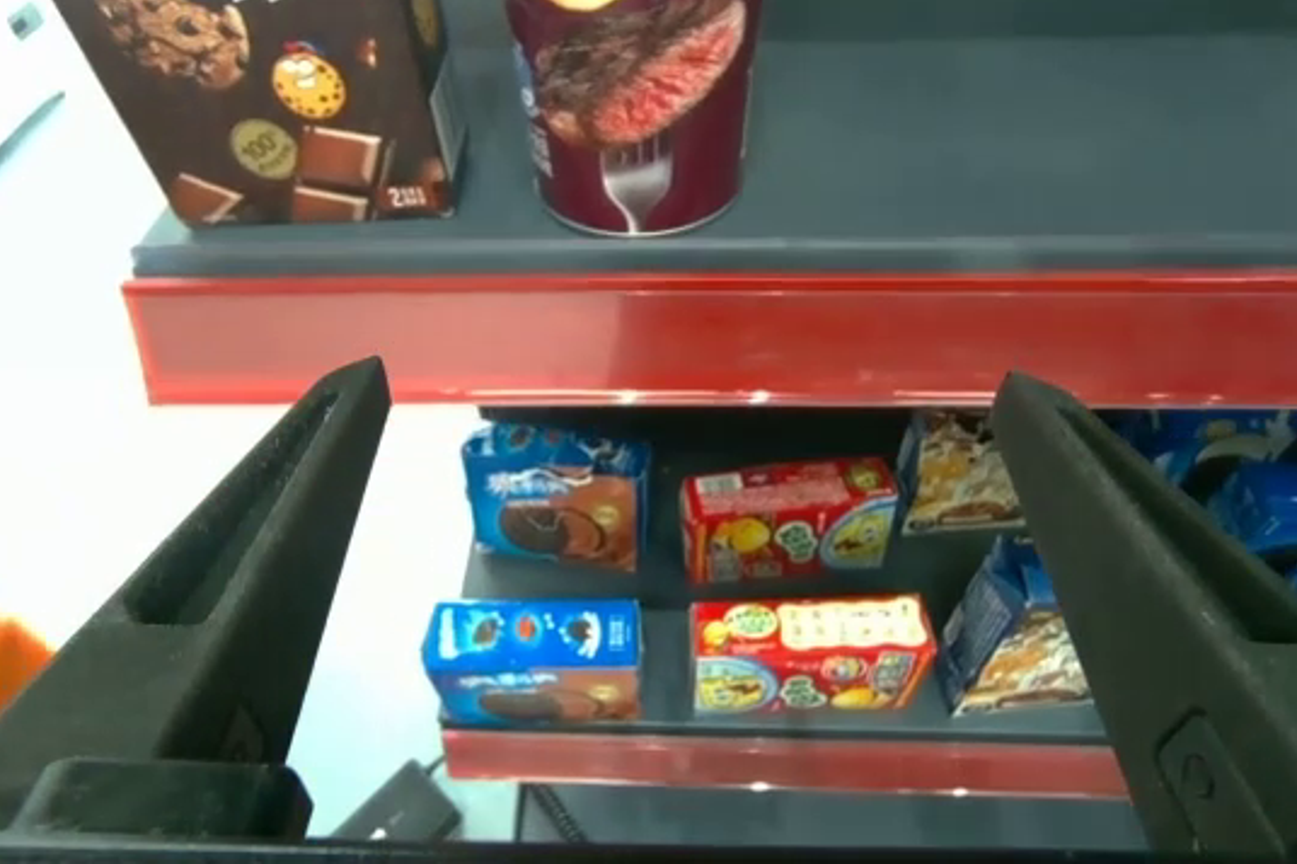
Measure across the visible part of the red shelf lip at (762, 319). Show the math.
Actual size ~ 3.9 cm
Endpoints: (762, 274), (762, 402)
Size in pixels = 402 - 274 = 128 px
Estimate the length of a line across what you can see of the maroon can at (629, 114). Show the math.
Actual size ~ 6.1 cm
Endpoints: (528, 114), (746, 114)
Size in pixels = 746 - 528 = 218 px
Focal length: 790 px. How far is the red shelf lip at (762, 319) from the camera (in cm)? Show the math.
Distance from the camera = focal length * actual size / size in pixels = 790 * 3.9 / 128 = 24.1 cm
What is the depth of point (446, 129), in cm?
23.7
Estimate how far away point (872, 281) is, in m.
0.225
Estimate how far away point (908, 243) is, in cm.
22.7
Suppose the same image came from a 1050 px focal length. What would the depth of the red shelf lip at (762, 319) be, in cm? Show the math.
Distance from the camera = focal length * actual size / size in pixels = 1050 * 3.9 / 128 = 32.0 cm
